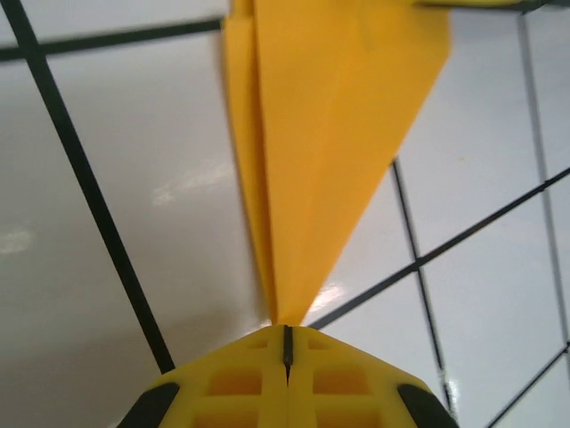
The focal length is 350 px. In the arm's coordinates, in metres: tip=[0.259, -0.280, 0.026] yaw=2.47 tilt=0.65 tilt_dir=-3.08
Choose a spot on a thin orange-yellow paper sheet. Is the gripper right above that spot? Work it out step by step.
Thin orange-yellow paper sheet: pixel (329, 78)
Where the gripper would land: (257, 322)
Error right in the picture: about 0.025 m
Error up in the picture: about 0.078 m
Picture right, in the arm's axes = (cos(yaw), sin(yaw)) = (cos(2.47), sin(2.47)) = (-0.783, 0.622)
Picture up, in the arm's axes = (-sin(yaw), cos(yaw)) = (-0.622, -0.783)
Move = error right * picture right + error up * picture up = 0.025 * (-0.783, 0.622) + 0.078 * (-0.622, -0.783) = (-0.068, -0.046) m
Target = tip + move = (0.259, -0.280) + (-0.068, -0.046) = (0.191, -0.326) m
Distance to move = sqrt((-0.068)^2 + (-0.046)^2) = 0.082 m
Lined up (within 0.02 m)? 0.082 >= 0.02, so no
